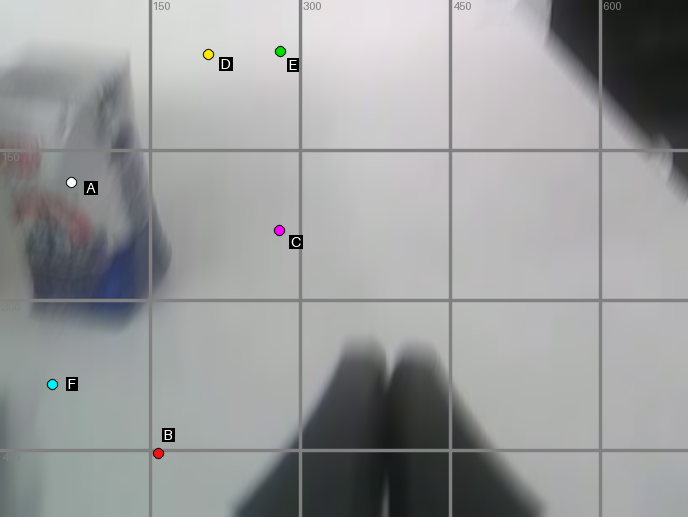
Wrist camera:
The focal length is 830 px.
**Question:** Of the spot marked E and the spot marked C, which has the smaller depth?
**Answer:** spot marked C

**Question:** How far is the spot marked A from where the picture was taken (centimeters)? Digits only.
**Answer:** 32.0

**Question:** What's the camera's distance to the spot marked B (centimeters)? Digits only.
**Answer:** 30.7

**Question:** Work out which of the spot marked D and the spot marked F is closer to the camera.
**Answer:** spot marked F

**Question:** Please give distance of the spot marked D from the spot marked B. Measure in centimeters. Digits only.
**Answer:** 33.4

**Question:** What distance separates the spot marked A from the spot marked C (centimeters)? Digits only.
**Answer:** 11.3

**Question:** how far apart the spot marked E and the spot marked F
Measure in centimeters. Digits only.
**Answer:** 30.7

